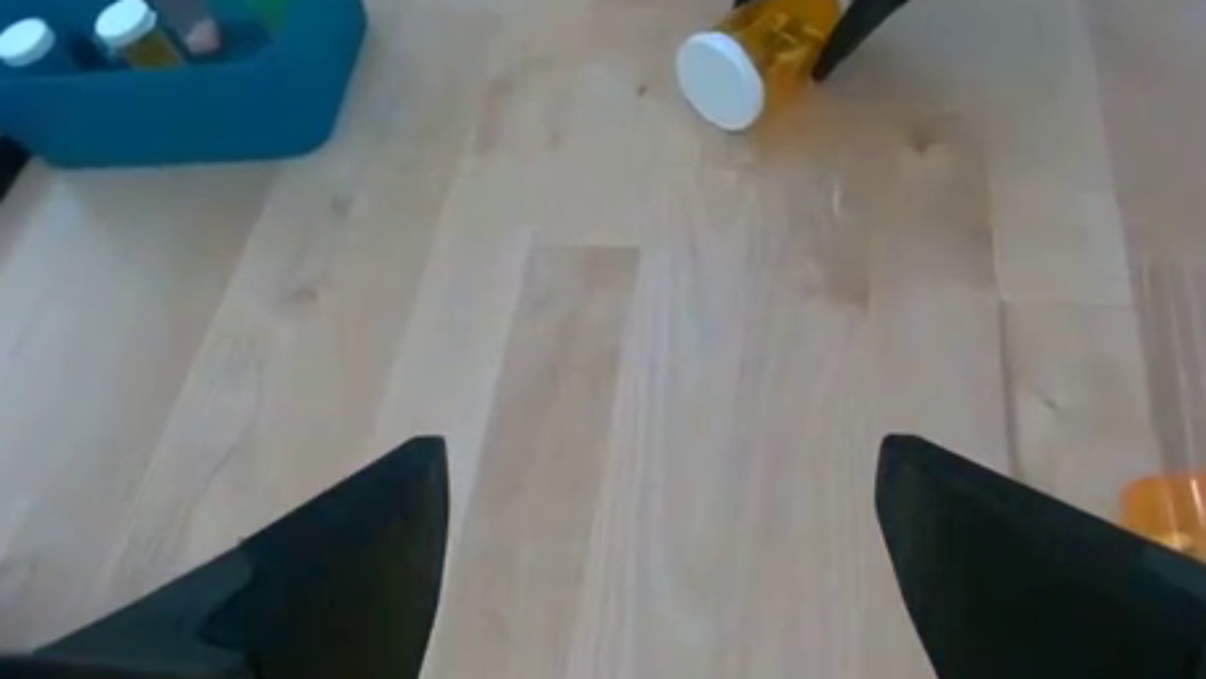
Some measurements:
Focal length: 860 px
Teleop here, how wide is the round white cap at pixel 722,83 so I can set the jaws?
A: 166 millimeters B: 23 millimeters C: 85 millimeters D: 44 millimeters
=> D
